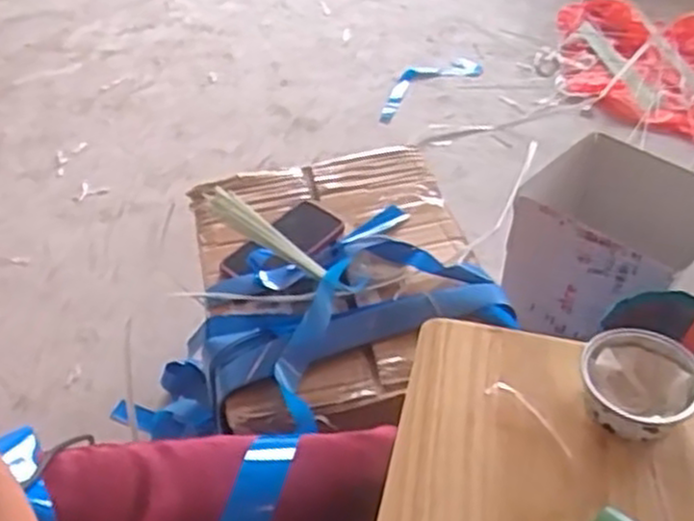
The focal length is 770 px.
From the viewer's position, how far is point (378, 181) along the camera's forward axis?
1.133 meters

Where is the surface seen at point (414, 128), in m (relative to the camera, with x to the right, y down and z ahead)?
(0.152, -0.301, 1.761)

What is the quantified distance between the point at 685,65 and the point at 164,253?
4.333 feet

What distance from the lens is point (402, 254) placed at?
3.261 ft

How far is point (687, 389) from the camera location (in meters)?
0.578

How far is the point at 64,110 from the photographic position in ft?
6.442

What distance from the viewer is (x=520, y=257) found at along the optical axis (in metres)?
1.240

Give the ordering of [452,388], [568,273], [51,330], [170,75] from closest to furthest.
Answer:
1. [452,388]
2. [568,273]
3. [51,330]
4. [170,75]

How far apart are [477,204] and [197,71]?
0.853m

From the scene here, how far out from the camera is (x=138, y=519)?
51.1cm

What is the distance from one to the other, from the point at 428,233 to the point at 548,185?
1.365 feet

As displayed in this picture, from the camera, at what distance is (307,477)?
0.594 metres

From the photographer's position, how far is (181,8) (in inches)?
90.60

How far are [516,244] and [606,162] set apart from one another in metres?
0.214

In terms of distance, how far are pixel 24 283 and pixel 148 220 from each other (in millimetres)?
276

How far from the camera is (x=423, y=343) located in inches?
25.83

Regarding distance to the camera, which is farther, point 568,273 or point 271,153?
point 271,153

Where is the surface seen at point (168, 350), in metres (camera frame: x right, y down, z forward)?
(-0.322, 0.161, 1.370)

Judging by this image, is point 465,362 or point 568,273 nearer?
point 465,362

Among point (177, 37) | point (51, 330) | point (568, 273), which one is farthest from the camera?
point (177, 37)

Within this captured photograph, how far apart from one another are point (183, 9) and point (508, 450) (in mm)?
2037

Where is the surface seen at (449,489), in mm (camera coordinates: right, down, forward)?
(73, 163, 556)

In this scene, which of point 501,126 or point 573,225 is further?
point 501,126
